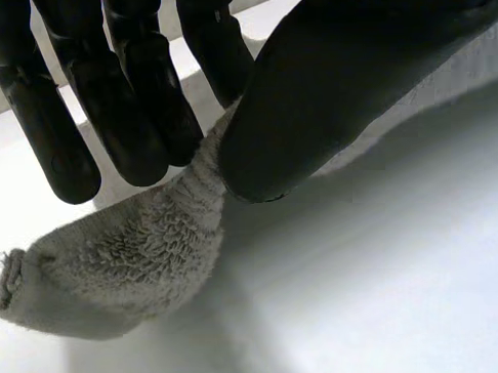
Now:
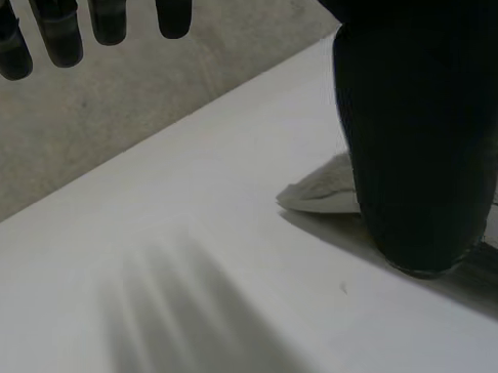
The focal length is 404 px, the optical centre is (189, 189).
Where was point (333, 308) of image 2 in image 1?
[339, 218]
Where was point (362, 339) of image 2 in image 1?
[366, 245]
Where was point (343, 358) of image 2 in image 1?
[347, 259]
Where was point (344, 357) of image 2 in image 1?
[348, 258]
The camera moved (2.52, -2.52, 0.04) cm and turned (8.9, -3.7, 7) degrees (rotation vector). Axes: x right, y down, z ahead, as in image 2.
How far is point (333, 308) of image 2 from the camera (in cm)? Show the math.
Same point in image 1: (339, 218)
Lens distortion: small
Corrected for the turn = (339, 218) rotated by (-8.9, 3.7, -7) degrees = (379, 263)
Shift in x = 379 - 333 = 46 px
Pixels from centre = 379 - 189 = 190 px
Depth = (focal length × move right - pixels from centre × move ahead) / shift = (404 × 2.52 - 190 × 0.04) / 46 = (1018.08 - 7.6) / 46 = 1010.48 / 46 = 22.0 cm
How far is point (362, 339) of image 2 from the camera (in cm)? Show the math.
Same point in image 1: (366, 245)
Lens distortion: small
Corrected for the turn = (366, 245) rotated by (-8.9, 3.7, -7) degrees = (414, 288)
Shift in x = 414 - 362 = 52 px
Pixels from centre = 414 - 189 = 225 px
Depth = (focal length × move right - pixels from centre × move ahead) / shift = (404 × 2.52 - 225 × 0.04) / 52 = (1018.08 - 9) / 52 = 1009.08 / 52 = 19.4 cm
